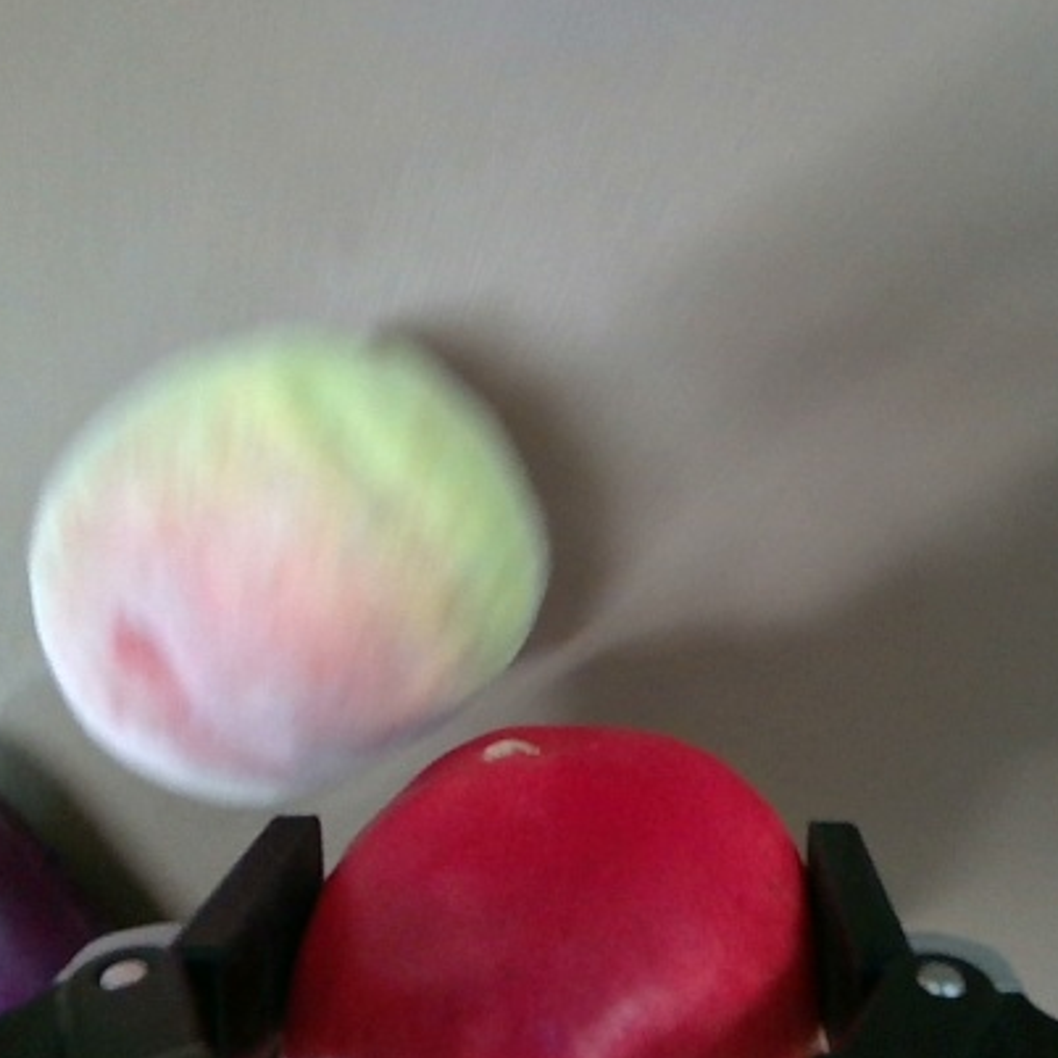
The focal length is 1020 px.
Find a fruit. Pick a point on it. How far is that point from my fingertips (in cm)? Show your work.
Where the fingertips would meet: at (571, 859), depth ≈ 16.4 cm
Fruit: at (564, 930), depth ≈ 11.0 cm
Forward = object depth − fingertip depth = 11.0 − 16.4 = -5.4 cm
Right of the fingertips ≈ 0.3 cm
Down from the fingertips ≈ -1.2 cm
Straight-line distance = √(forward² + right² + down²) = √((-5.4)² + 0.3² + (-1.2)²) = 5.5 cm
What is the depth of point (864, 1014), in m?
0.104
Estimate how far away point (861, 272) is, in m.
0.180
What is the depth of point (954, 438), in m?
0.182
